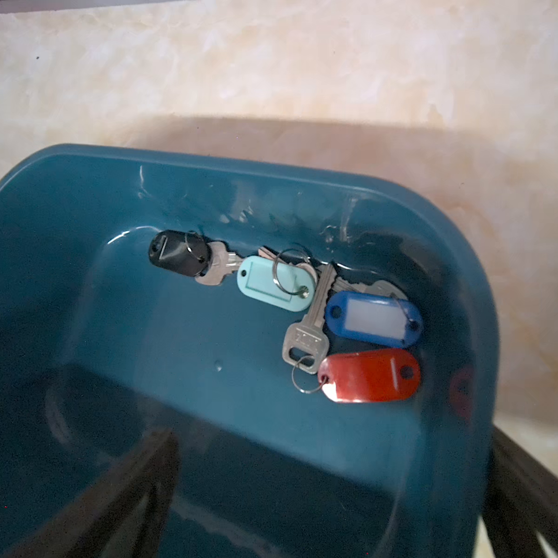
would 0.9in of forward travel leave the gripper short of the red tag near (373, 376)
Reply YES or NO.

YES

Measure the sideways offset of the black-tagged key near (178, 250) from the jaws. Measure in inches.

left by 3.5in

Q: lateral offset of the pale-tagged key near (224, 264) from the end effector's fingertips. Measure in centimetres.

left by 5.9cm

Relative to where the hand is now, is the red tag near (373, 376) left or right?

right

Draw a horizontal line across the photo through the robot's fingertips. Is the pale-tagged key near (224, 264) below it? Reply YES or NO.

NO

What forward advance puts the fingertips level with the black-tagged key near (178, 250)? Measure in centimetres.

11.5cm

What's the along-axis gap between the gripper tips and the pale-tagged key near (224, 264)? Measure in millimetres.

110mm

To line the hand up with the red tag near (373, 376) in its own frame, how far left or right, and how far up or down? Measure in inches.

right by 1.0in and down by 0.8in

